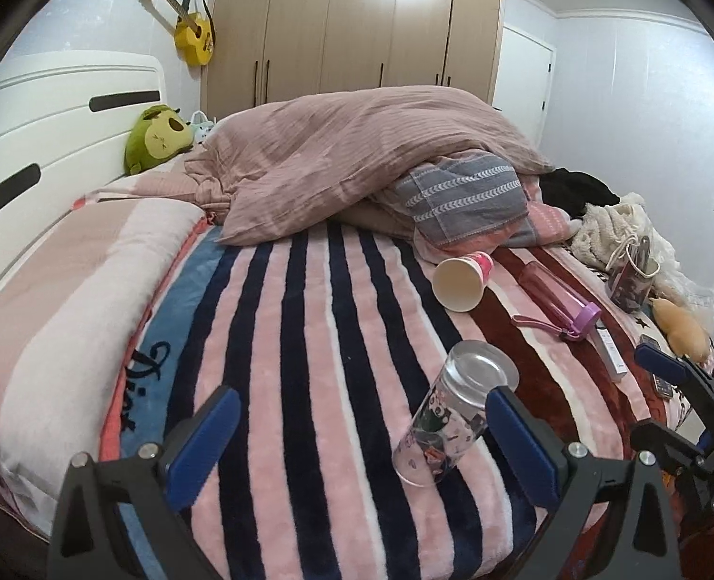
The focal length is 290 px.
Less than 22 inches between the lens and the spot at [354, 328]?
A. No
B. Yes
B.
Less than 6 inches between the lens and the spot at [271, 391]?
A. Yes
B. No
B.
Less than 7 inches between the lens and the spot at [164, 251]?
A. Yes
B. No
B.
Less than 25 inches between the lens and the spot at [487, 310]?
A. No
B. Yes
B.
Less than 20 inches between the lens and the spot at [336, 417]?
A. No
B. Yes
B.
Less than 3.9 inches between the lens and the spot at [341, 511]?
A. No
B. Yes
A.
